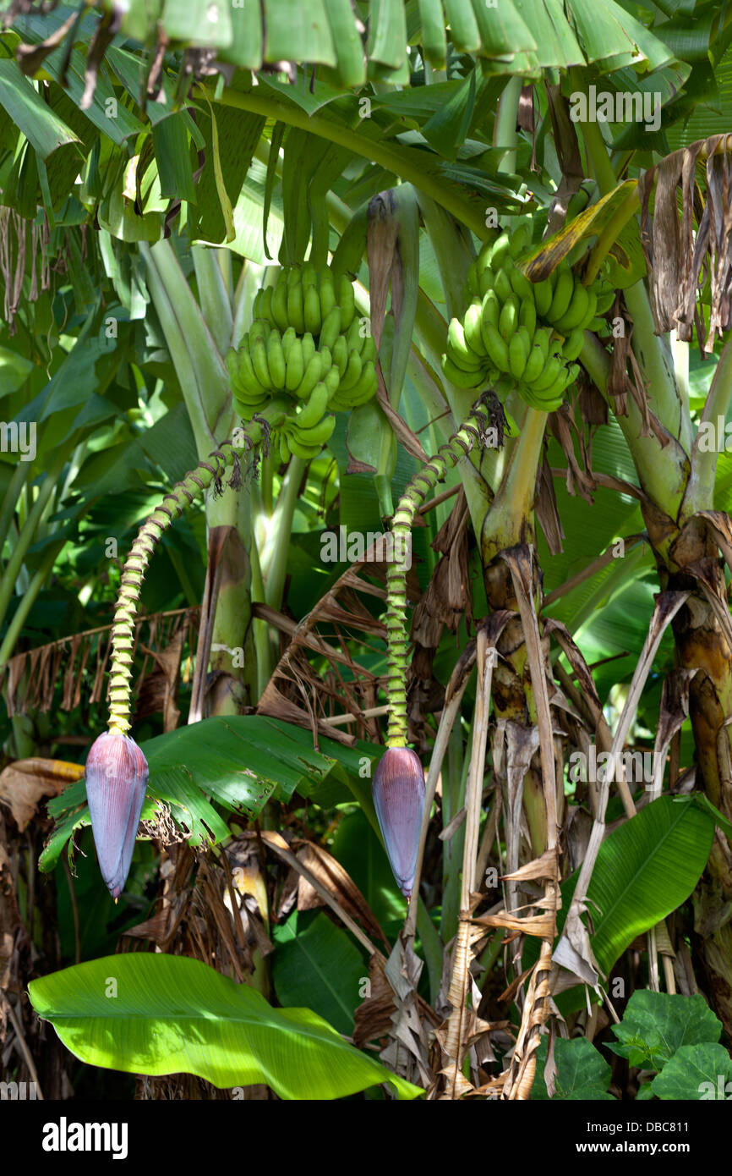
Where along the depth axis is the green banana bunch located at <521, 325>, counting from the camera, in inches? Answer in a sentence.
From the lens, the green banana bunch located at <521, 325> is about 99.2 in away.
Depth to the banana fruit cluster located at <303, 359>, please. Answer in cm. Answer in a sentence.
The distance from the camera to the banana fruit cluster located at <303, 359> is 248.3 cm.
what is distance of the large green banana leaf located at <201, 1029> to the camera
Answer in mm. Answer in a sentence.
Relative to the camera, the large green banana leaf located at <201, 1029> sits at a depth of 2566 mm.
